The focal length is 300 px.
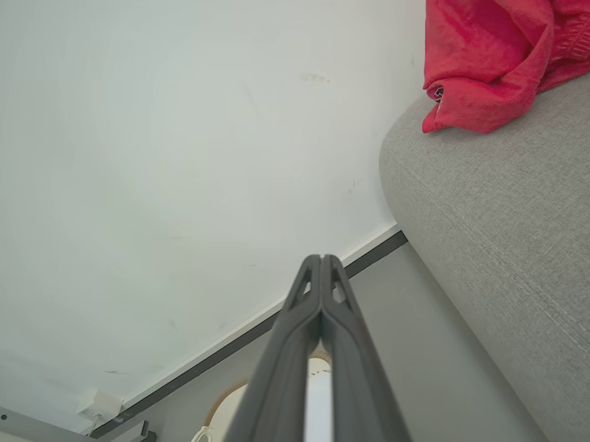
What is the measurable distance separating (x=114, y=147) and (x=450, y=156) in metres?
0.561

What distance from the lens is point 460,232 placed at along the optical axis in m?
0.251

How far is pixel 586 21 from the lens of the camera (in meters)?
0.195

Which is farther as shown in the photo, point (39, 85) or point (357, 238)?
point (357, 238)

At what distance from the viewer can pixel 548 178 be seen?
19.5 cm

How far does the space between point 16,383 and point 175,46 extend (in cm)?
103.7

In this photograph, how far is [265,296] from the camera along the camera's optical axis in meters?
0.780

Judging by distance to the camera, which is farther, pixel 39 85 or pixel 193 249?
pixel 193 249

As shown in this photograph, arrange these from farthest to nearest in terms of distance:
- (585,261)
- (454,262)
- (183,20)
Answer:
(183,20)
(454,262)
(585,261)

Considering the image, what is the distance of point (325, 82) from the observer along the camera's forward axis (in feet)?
1.785

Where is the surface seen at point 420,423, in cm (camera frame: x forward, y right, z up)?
(43.6, 20.0, -32.8)

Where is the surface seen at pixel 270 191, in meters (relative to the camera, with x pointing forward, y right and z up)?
(0.637, -0.052, 0.062)

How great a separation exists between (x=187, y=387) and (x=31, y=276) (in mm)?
502

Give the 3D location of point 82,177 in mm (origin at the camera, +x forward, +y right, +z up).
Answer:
(592, -397, 81)

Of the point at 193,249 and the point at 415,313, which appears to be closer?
the point at 415,313

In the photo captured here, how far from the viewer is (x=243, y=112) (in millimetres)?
559

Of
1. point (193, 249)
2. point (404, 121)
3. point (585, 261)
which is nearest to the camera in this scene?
point (585, 261)

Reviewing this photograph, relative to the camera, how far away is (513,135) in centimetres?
23.8

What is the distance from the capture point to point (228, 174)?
0.613 metres

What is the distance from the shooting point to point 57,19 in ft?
1.558

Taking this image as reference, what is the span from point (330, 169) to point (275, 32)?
25.5 centimetres

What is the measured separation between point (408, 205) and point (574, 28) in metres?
0.211

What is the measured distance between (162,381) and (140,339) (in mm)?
183
